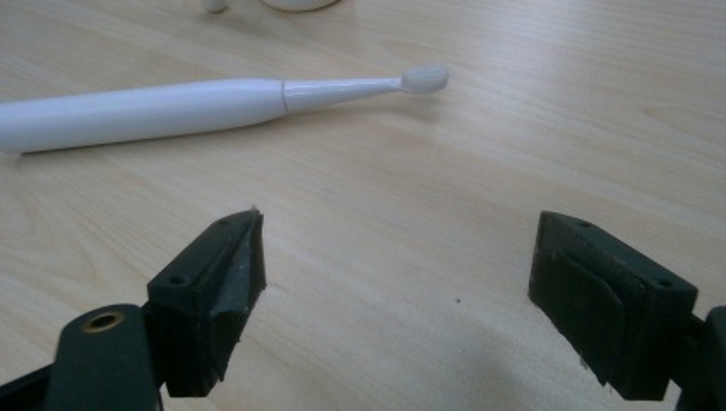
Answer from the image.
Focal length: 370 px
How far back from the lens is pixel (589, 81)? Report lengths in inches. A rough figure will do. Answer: The camera is 8 inches from pixel (589, 81).
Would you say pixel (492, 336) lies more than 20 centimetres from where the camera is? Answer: no
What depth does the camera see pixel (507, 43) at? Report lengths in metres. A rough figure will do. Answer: I'd estimate 0.23 metres.
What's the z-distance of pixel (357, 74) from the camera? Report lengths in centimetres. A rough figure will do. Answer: Its depth is about 22 centimetres.
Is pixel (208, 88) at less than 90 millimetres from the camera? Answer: no
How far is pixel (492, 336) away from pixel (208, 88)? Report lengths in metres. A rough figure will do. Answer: Straight line: 0.17 metres.
